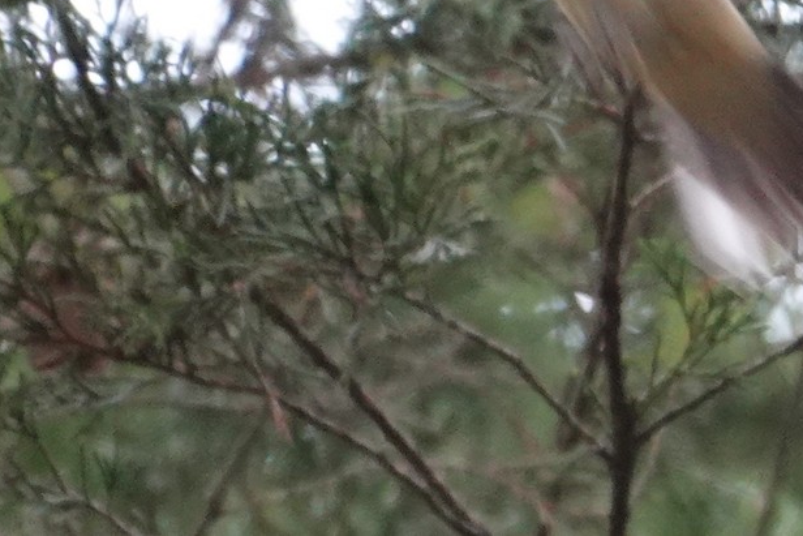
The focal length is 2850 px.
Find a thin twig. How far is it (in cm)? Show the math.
Location: (514, 364)
Opposite edges: (407, 294), (602, 442)
Span in the image = √((602 - 407)² + (442 - 294)²) = 245 px
Physical span ≈ 6.2 cm
Distance from the camera = focal length · physical span / span in the image = 2850 · 6.2 / 245 = 72.1 cm
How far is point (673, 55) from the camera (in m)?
0.817
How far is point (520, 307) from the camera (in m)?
0.938
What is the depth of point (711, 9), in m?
0.807
